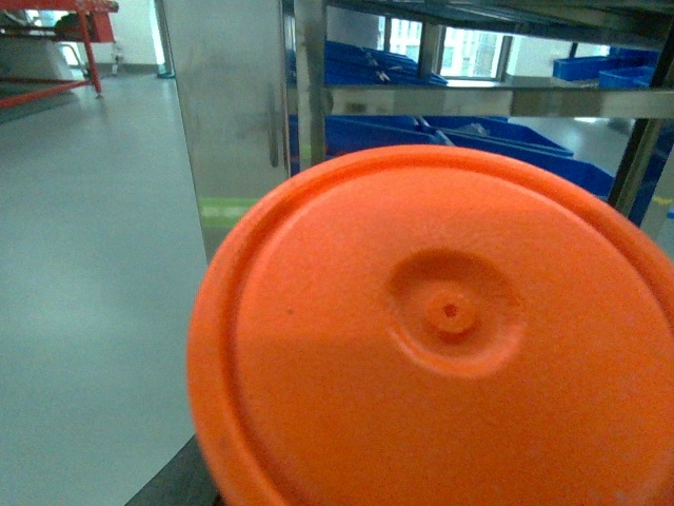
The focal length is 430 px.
Along the viewing direction, how far away is the surface at (454,325)?
0.067m

i need the depth for the surface at (416,359)
0.067m

In the actual world, the surface at (468,341) is how far from the surface at (454,325)?
0.004m

Answer this for the image: the surface at (469,330) closer to the camera than the surface at (623,185)? Return a boolean.
true

depth from camera for the surface at (325,170)
0.077m

What is the true 3D distance from the surface at (623,185) to the surface at (416,359)?
0.881m

